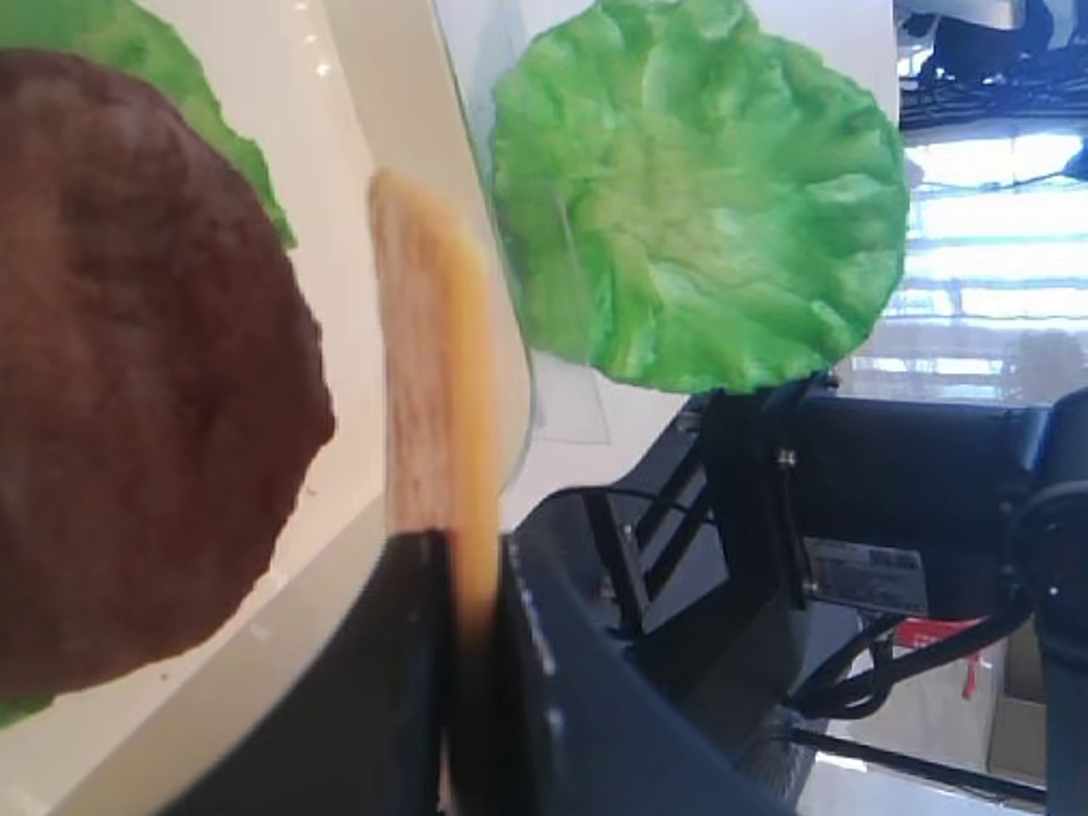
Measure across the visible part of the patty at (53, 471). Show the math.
Actual size ≈ 9.1 cm
Opposite edges: (53, 52), (53, 698)
Size in the image = 698 - 52 = 646 px
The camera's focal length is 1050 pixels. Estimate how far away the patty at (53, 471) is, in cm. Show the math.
Depth = focal length * actual size / size in the image = 1050 * 9.1 / 646 = 14.8 cm
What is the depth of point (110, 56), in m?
0.17
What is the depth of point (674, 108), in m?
0.27
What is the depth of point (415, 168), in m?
0.26
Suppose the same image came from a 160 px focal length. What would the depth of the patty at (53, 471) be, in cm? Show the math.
Depth = focal length * actual size / size in the image = 160 * 9.1 / 646 = 2.3 cm
